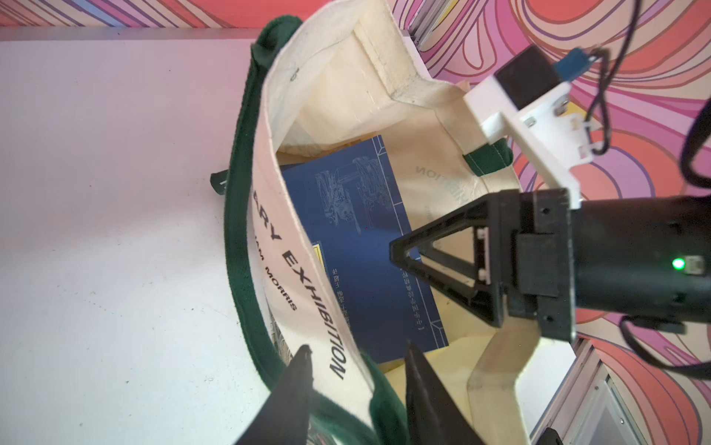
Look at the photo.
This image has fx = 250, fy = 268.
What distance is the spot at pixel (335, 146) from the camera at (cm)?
28.0 cm.

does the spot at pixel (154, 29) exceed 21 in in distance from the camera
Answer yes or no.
No.

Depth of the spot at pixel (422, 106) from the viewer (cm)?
21.5 cm.

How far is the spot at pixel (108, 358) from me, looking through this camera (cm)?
22.2 cm.

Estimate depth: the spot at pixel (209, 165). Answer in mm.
302 mm.

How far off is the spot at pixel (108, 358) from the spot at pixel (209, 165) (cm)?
20.0 cm.

